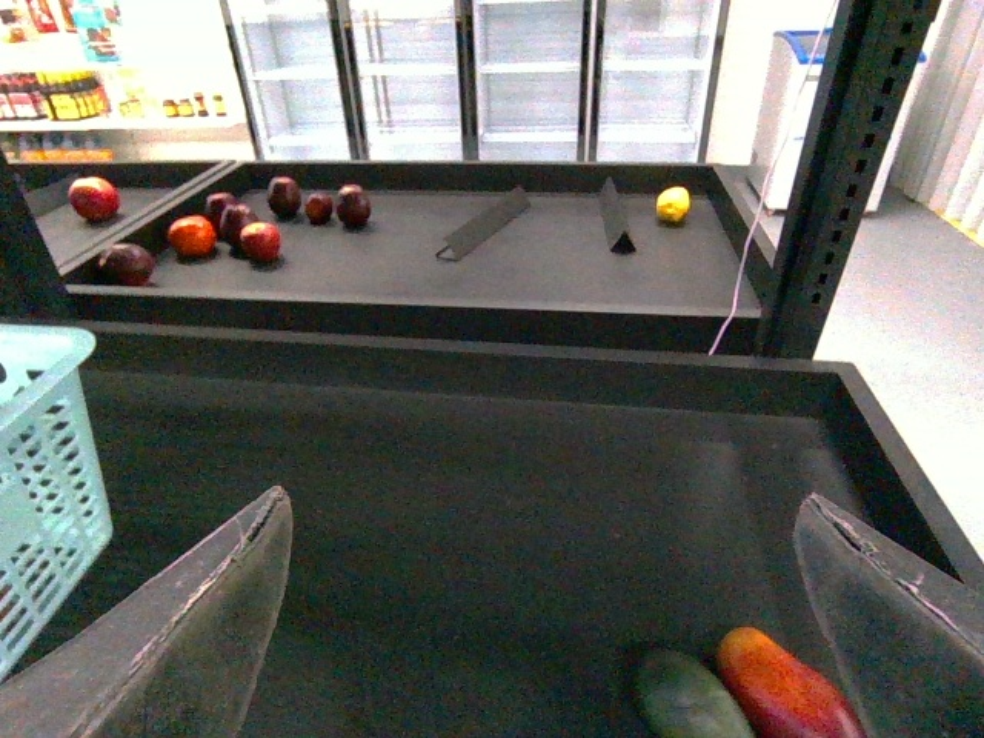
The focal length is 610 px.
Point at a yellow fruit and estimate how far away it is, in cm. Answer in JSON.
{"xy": [674, 203], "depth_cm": 128.0}
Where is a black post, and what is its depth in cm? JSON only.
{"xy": [846, 171], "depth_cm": 62.4}
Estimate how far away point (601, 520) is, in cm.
62.9
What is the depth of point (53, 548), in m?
0.46
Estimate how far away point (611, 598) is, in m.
0.55
